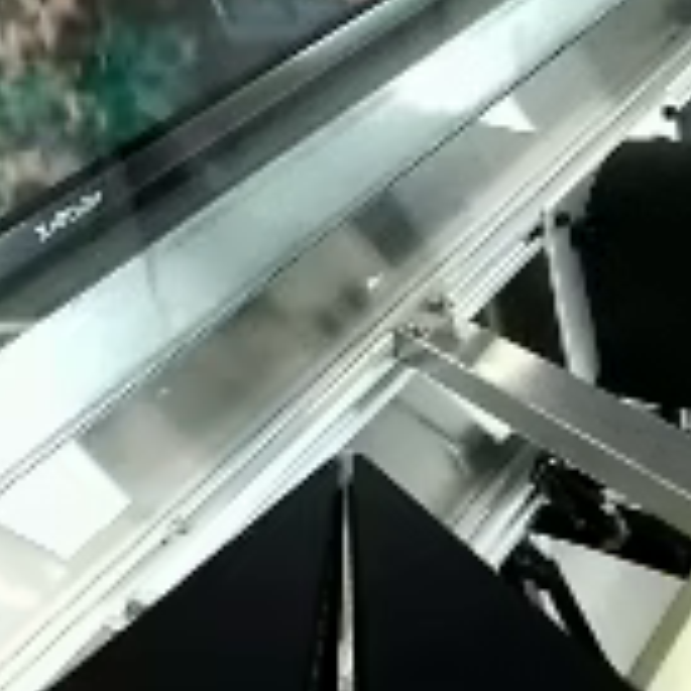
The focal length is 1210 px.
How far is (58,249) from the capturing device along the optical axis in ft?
1.260

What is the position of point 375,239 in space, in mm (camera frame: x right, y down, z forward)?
(13, -45, 512)

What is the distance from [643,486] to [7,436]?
207 mm

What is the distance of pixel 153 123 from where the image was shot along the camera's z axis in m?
0.407

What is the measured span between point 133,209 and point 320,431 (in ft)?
0.398

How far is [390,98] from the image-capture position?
1.660 ft

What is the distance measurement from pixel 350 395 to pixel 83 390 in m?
0.126

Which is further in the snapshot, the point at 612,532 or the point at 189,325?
the point at 612,532

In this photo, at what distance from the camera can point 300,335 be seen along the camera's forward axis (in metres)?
0.484

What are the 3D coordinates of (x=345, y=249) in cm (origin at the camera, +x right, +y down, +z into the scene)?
(0.0, -3.9, 49.7)

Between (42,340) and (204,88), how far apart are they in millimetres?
108

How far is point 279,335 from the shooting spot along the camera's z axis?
1.557 feet

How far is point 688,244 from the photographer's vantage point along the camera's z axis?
1.910 ft

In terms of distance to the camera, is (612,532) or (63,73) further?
(612,532)

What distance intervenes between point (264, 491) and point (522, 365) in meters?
0.111

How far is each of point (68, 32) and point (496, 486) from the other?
33.5cm

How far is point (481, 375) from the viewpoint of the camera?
464mm

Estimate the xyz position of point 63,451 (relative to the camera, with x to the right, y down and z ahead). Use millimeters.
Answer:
(-93, 35, 398)

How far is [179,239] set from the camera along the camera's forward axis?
1.381 feet

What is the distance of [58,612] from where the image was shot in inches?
15.85
